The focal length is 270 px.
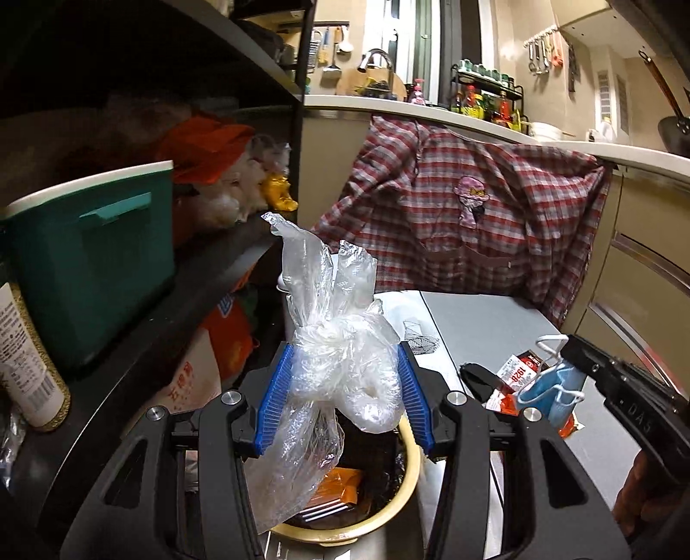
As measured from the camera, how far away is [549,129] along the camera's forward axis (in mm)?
632

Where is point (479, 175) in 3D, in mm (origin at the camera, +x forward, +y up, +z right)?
(667, 308, 391)

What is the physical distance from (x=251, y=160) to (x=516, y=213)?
772mm

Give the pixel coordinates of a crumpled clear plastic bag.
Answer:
(332, 345)

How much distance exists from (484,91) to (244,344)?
1529 millimetres

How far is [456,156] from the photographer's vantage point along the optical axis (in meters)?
0.686

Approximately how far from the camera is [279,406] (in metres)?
0.088

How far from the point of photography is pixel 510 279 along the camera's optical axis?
0.699 metres

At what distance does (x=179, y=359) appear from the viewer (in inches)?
13.72

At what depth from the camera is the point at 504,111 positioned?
3.045ft

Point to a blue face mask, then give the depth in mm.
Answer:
(550, 394), 126 mm

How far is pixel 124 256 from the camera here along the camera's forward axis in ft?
0.633

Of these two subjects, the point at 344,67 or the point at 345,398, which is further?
the point at 344,67

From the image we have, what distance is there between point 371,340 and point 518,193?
2.336 ft

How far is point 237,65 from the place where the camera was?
1.002 feet

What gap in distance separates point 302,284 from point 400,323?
1.493ft

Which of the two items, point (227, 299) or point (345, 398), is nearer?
point (345, 398)

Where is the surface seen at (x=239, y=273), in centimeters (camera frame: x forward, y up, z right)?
(42.8, 1.2, -18.0)

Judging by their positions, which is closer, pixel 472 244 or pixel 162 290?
pixel 162 290

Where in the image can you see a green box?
[93,263]
